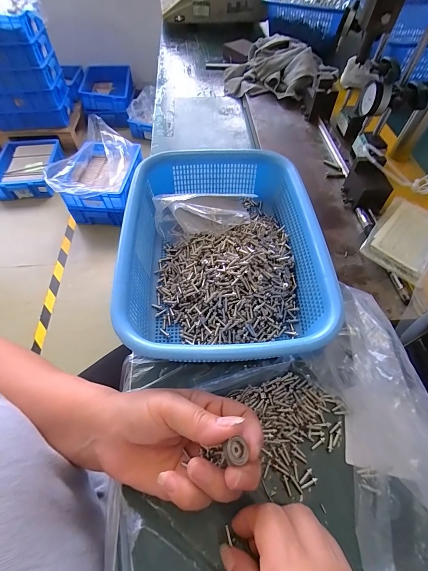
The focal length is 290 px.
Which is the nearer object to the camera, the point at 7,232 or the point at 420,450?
the point at 420,450

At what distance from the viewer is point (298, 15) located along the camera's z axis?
70.9 cm

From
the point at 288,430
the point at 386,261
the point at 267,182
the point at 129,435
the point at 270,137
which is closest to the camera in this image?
the point at 129,435

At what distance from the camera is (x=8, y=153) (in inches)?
69.87

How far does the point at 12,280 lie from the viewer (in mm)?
1328

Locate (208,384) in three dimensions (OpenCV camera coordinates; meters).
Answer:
(-0.005, 0.093, 0.271)

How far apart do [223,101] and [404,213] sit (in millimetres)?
451

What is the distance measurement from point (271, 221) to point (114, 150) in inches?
51.84

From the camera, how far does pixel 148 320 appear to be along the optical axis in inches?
12.15

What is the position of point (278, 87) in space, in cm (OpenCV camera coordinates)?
(13.3, -40.6, 58.9)

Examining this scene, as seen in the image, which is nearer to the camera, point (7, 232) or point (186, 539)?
point (186, 539)

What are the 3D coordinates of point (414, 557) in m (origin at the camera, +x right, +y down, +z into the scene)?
(0.149, 0.201, 0.212)

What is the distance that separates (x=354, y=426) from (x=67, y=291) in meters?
1.274

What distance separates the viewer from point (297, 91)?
57.4 centimetres

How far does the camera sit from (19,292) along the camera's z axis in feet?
4.206

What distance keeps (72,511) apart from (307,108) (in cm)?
65.6

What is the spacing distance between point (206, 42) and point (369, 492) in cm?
102.7

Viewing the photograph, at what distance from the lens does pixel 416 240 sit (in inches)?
14.00

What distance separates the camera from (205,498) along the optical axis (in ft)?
0.640

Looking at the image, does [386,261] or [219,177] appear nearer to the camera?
[386,261]

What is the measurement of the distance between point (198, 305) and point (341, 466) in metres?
0.197

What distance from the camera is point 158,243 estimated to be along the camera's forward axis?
15.00 inches

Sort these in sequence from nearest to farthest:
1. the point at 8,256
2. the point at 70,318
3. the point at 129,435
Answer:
1. the point at 129,435
2. the point at 70,318
3. the point at 8,256
